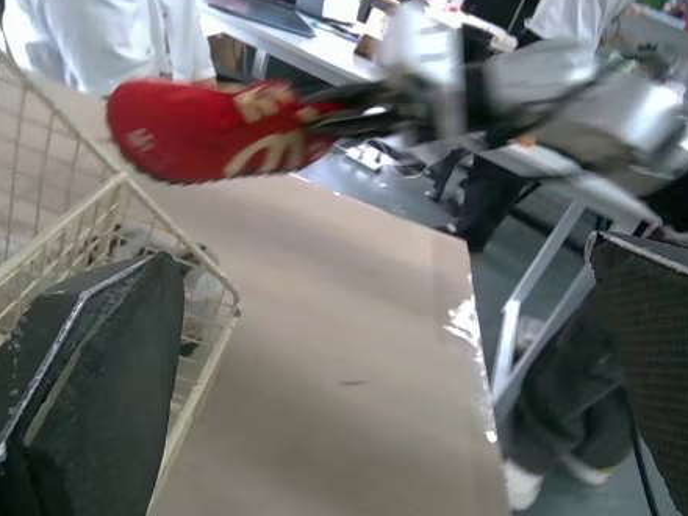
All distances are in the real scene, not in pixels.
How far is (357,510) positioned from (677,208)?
0.254m

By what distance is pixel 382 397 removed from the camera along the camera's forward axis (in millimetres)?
431

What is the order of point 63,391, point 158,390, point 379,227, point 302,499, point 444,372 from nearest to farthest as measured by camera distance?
point 63,391 < point 158,390 < point 302,499 < point 444,372 < point 379,227

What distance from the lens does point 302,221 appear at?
0.609m

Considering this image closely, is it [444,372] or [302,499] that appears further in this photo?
[444,372]

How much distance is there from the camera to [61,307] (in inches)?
2.76

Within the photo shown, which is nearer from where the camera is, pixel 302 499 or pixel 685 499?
pixel 685 499

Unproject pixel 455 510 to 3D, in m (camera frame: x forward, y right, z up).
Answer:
(0.371, 0.066, -0.148)

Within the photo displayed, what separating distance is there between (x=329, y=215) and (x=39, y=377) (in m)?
0.589

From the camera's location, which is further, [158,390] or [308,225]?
[308,225]

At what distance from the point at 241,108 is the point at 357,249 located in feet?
0.784

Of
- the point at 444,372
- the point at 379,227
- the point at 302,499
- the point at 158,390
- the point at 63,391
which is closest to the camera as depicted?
the point at 63,391

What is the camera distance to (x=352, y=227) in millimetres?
643

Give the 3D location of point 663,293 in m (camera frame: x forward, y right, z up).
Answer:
(0.082, 0.042, -0.005)

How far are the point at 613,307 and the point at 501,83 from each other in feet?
0.944

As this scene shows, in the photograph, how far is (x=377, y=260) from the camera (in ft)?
1.970

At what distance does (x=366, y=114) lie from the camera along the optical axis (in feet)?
1.305

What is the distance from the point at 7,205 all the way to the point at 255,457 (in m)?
0.259

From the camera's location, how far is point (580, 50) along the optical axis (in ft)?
1.163

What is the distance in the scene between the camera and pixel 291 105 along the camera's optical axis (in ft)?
1.308

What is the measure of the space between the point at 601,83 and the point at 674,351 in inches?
12.17

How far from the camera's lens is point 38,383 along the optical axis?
2.37 inches

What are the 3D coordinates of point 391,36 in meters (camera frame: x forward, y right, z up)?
(0.369, 0.029, 0.134)
